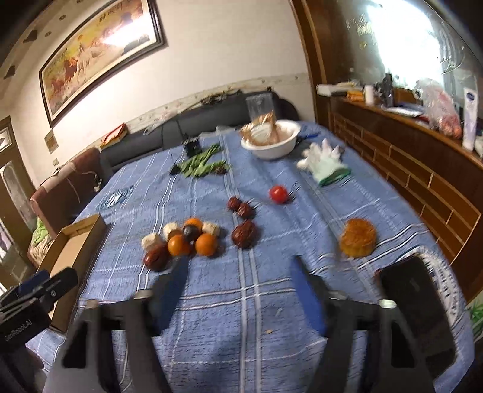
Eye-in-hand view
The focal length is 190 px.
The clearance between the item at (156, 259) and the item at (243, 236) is 9.7 cm.
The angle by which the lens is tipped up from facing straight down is 57 degrees.
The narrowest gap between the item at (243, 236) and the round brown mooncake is 11.1 cm.
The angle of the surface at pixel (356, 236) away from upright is 77 degrees.
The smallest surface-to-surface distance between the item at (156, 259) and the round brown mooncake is 23.2 cm.
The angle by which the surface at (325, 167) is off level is 24 degrees.
